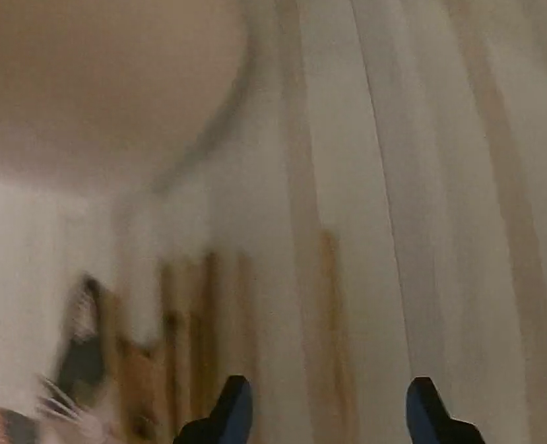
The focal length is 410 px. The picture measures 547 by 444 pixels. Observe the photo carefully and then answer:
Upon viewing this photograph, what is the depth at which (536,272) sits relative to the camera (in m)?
0.130

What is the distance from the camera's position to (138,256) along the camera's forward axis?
190mm

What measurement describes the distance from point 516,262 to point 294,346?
9.3 centimetres

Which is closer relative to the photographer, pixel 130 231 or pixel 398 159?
pixel 398 159

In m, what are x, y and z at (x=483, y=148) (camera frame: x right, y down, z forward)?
(0.083, -0.032, 0.147)

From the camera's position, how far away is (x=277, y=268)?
0.165m

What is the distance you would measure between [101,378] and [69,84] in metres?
0.143

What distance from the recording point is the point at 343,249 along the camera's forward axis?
0.157 metres

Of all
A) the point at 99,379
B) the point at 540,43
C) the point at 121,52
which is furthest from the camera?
the point at 99,379

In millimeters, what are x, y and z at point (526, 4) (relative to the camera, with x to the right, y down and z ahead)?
(119, -116, 154)

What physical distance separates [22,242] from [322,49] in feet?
0.686

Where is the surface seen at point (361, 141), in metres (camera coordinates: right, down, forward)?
(0.036, -0.034, 0.165)

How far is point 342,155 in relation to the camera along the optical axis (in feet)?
0.545

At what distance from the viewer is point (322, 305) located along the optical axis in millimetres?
155

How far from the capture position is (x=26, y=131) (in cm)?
11.2

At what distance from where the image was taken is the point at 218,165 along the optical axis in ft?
0.604

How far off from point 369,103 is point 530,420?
146mm

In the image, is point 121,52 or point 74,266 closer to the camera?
point 121,52

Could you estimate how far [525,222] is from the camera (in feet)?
0.445

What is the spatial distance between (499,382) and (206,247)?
5.24 inches

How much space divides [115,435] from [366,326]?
0.454ft

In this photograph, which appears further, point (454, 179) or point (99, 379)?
point (99, 379)

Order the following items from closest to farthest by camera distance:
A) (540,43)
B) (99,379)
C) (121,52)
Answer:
(121,52) → (540,43) → (99,379)
